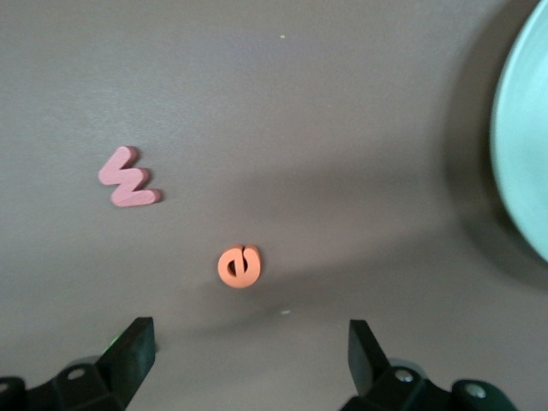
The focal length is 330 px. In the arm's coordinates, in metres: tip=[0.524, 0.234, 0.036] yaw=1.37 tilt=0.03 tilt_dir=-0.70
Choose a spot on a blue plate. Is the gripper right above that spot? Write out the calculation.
Blue plate: pixel (520, 111)
Where the gripper would land: (259, 292)
Error right in the image ~ 0.144 m
Error up in the image ~ 0.106 m
Image right, in the arm's axes = (cos(yaw), sin(yaw)) = (cos(1.37), sin(1.37)) = (0.199, 0.980)
Image up, in the arm's axes = (-sin(yaw), cos(yaw)) = (-0.980, 0.199)
Move = error right * image right + error up * image up = 0.144 * (0.199, 0.980) + 0.106 * (-0.980, 0.199) = (-0.075, 0.162) m
New position = tip + move = (0.524, 0.234) + (-0.075, 0.162) = (0.449, 0.396) m
Length of the move = sqrt((-0.075)**2 + 0.162**2) = 0.179 m
Lined up (within 0.02 m)? 0.179 >= 0.02, so no
